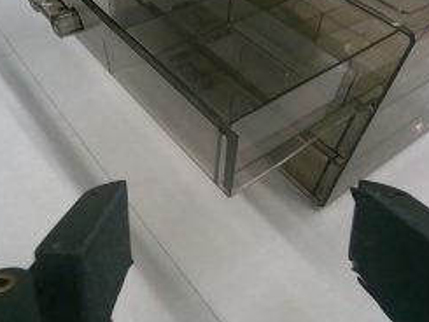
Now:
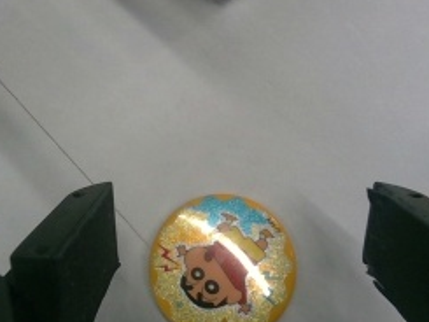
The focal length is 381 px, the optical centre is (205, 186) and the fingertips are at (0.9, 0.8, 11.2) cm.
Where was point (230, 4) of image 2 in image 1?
[323, 211]
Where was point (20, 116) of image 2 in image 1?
[174, 273]
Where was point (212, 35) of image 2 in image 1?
[312, 231]
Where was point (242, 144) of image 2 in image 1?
[339, 317]
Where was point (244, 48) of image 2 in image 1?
[335, 243]
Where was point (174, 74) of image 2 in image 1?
[287, 256]
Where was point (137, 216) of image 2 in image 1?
out of view
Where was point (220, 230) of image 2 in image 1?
out of view
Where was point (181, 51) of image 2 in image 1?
[291, 240]
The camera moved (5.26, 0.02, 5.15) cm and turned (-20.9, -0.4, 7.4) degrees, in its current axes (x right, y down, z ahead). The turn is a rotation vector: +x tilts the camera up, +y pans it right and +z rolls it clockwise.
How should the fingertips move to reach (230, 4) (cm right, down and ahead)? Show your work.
In image 1: (323, 211)
Lens distortion: small
Without the rotation = (323, 211) rotated by (20.9, 0.4, -7.4) degrees = (325, 52)
Parallax in x = 325 - 230 = 95 px
Pixels from centre = 325 - 205 = 120 px
Depth = (focal length · move right - pixels from centre · move ahead) / parallax = (381 · 5.26 - 120 · 5.15) / 95 = (2004.06 - 618) / 95 = 1386.06 / 95 = 14.6 cm
Right of the camera = (x - centre x) · depth / focal length = (230 - 205) · 14.6 / 381 = 1.0 cm
Down from the camera = (y - centre y) · depth / focal length = (4 - 186) · 14.6 / 381 = -7.0 cm
Offset = (right, down, depth) - fingertips = (1.0, -7.0, 14.6) - (0.9, 0.8, 11.2) = (0.1, -7.8, 3.4) cm
Between the fingers? no
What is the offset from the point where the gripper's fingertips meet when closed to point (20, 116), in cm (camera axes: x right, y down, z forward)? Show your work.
In image 1: (174, 273)
Lens distortion: small
Without the rotation = (174, 273) rotated by (20.9, 0.4, -7.4) degrees = (180, 136)
Parallax in x = 180 - 20 = 160 px
Pixels from centre = 180 - 205 = -25 px
Depth = (focal length · move right - pixels from centre · move ahead) / parallax = (381 · 5.26 - (-25) · 5.15) / 160 = (2004.06 - (-128.75)) / 160 = 2132.81 / 160 = 13.3 cm
Right of the camera = (x - centre x) · depth / focal length = (20 - 205) · 13.3 / 381 = -6.5 cm
Down from the camera = (y - centre y) · depth / focal length = (116 - 186) · 13.3 / 381 = -2.4 cm
Offset = (right, down, depth) - fingertips = (-6.5, -2.4, 13.3) - (0.9, 0.8, 11.2) = (-7.4, -3.2, 2.1) cm
Between the fingers? no
